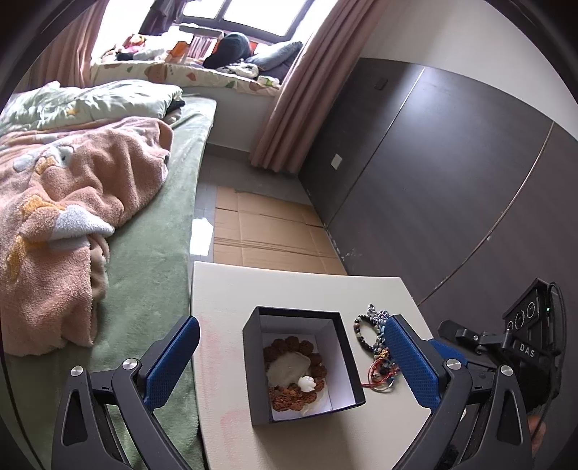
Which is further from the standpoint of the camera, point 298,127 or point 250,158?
point 250,158

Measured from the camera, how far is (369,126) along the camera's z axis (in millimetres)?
1072

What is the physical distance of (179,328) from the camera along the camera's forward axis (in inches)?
3.43

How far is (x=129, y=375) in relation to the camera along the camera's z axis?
53 mm

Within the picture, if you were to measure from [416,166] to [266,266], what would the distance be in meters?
0.798

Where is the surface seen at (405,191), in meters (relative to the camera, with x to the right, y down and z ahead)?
(0.498, -0.263, 0.854)

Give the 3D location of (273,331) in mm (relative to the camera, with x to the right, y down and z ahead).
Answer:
(-20, 93, 247)

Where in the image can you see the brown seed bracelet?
(295, 374)

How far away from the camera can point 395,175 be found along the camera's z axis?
90.8cm

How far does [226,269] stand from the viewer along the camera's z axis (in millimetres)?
301

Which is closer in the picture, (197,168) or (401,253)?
(197,168)

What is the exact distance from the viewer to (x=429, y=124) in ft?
2.356

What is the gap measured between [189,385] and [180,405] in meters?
0.025

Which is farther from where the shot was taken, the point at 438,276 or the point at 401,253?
the point at 401,253

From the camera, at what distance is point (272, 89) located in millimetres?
1244

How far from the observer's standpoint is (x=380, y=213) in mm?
981

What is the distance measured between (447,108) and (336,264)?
969 mm

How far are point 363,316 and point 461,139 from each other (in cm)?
80.4
